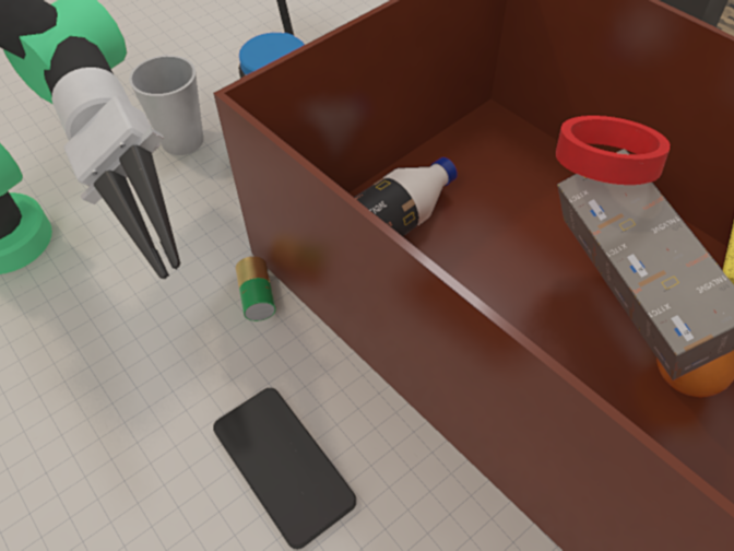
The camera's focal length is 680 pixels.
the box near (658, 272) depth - 0.565 metres
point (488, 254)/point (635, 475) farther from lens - Point (488, 254)
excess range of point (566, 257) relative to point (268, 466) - 0.142 metres
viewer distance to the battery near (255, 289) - 0.685 metres
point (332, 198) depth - 0.516 metres
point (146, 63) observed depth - 0.805 metres
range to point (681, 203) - 0.763 metres
